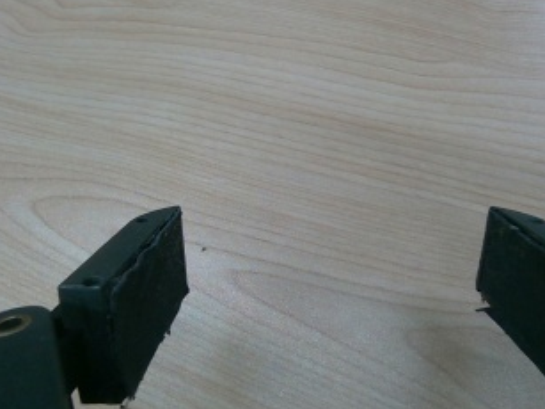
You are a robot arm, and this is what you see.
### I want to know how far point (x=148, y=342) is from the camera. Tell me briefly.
The camera depth at point (x=148, y=342) is 7.6 cm.

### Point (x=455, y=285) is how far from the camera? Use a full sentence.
In this image, the depth of point (x=455, y=285) is roughly 12.0 cm.

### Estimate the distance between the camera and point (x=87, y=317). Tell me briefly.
The distance from the camera to point (x=87, y=317) is 6.3 cm.

